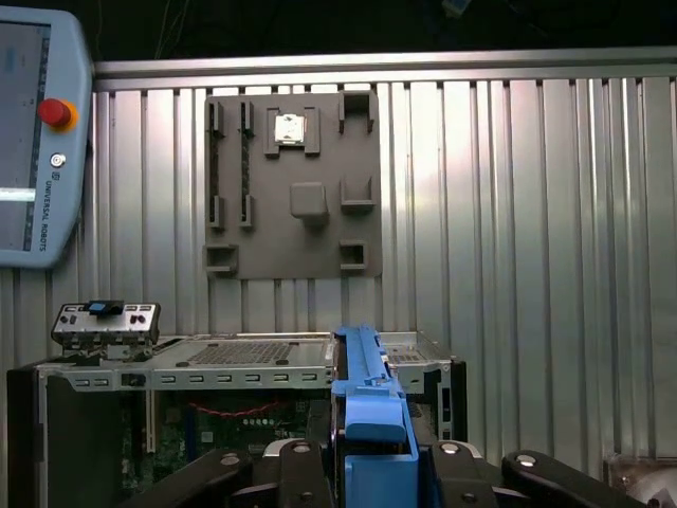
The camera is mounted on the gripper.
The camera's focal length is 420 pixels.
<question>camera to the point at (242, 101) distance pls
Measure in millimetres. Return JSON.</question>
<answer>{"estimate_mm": 487}</answer>
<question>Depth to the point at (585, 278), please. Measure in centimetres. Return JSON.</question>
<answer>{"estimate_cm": 49.0}</answer>
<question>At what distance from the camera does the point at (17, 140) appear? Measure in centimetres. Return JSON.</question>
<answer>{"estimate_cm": 46.9}</answer>
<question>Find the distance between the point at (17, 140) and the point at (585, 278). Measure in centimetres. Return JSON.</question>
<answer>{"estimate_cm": 67.5}</answer>
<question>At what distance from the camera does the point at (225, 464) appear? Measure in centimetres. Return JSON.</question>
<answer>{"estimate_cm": 10.4}</answer>
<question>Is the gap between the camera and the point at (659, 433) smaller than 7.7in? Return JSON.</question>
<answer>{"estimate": false}</answer>
